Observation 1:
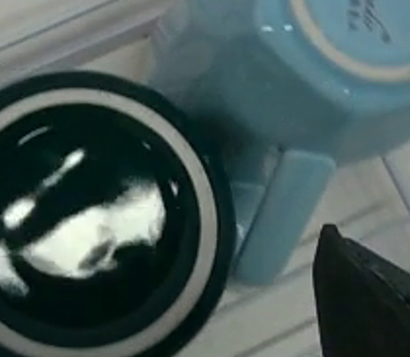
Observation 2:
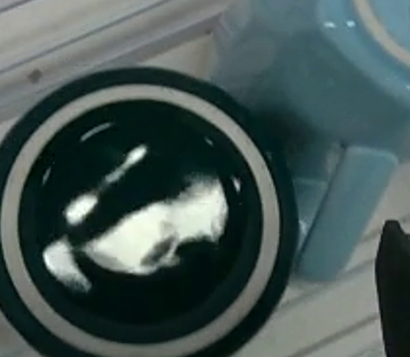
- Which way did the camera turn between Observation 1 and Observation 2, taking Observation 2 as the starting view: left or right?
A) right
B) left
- A)
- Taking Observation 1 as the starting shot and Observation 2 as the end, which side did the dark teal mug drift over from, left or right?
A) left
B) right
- A)
